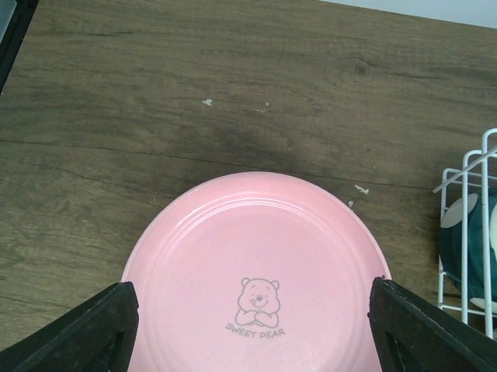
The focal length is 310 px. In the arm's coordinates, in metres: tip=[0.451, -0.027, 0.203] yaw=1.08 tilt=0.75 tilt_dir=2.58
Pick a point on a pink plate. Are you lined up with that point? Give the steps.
Pink plate: pixel (257, 264)
Going straight down, the gripper lands at: (241, 291)
Gap right in the image ≈ 0.013 m
Gap up in the image ≈ 0.020 m
Image right, in the arm's axes = (cos(yaw), sin(yaw)) = (cos(1.08), sin(1.08)) = (0.471, 0.882)
Image up, in the arm's axes = (-sin(yaw), cos(yaw)) = (-0.882, 0.471)
Move = gap right × image right + gap up × image up = 0.013 × (0.471, 0.882) + 0.020 × (-0.882, 0.471) = (-0.012, 0.021) m
Target = tip + move = (0.451, -0.027) + (-0.012, 0.021) = (0.439, -0.006) m
Distance to move = √((-0.012)² + 0.021²) = 0.024 m
Lined up (within 0.02 m)? 0.024 ≥ 0.02, so no
